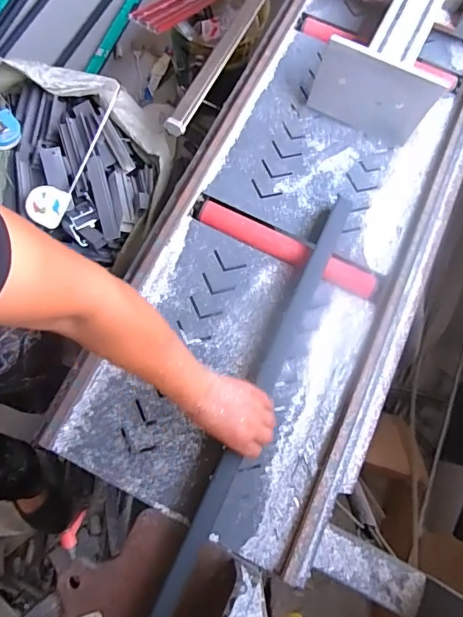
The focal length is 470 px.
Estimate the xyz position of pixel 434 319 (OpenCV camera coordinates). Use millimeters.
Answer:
(611, 24, 1490)

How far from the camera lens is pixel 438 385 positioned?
1483mm

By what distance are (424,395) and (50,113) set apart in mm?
1230

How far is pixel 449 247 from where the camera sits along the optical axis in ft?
5.004

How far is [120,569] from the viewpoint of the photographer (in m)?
0.634

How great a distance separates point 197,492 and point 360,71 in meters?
0.661

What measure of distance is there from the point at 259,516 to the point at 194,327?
273 mm

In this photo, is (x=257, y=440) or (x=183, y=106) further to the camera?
(x=183, y=106)

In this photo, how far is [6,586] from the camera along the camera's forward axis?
1.211 m

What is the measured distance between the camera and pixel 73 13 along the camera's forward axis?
168.2 centimetres

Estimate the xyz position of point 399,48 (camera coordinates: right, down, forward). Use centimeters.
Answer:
(27.5, -43.1, 76.1)

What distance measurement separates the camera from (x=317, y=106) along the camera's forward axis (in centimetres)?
82.4

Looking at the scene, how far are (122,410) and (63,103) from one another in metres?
0.607

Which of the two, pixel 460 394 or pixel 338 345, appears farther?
pixel 460 394

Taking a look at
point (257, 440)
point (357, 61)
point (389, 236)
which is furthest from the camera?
point (389, 236)

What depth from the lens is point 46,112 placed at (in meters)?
0.868

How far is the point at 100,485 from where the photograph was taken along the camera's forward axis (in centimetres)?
124.3

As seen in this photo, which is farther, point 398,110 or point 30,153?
point 30,153

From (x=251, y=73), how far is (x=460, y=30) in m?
0.397

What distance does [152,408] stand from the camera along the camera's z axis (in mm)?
686

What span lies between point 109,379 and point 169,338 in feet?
0.788

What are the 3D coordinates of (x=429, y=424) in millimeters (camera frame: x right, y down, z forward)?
(553, 316, 1410)

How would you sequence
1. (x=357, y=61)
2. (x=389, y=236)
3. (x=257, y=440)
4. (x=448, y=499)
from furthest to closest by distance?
(x=448, y=499) → (x=389, y=236) → (x=357, y=61) → (x=257, y=440)
